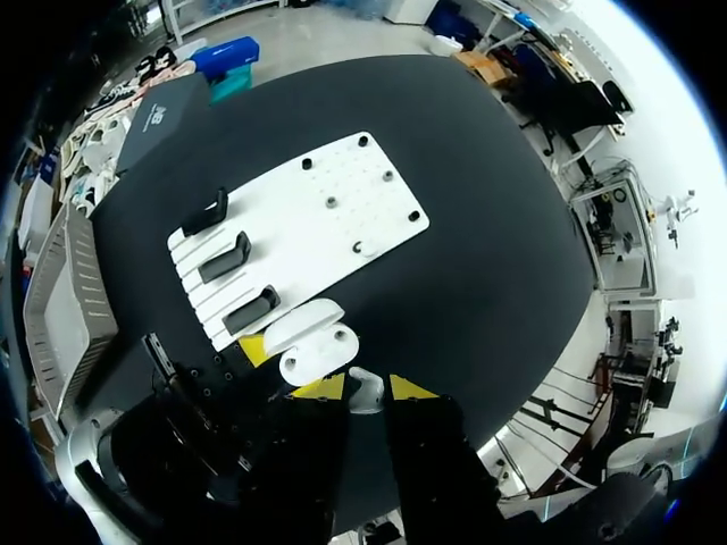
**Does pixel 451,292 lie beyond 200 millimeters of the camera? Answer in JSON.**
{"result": true}

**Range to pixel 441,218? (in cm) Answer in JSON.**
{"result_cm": 30.3}

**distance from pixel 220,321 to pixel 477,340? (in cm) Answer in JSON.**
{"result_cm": 33.0}

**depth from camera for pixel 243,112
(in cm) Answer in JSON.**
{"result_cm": 25.1}

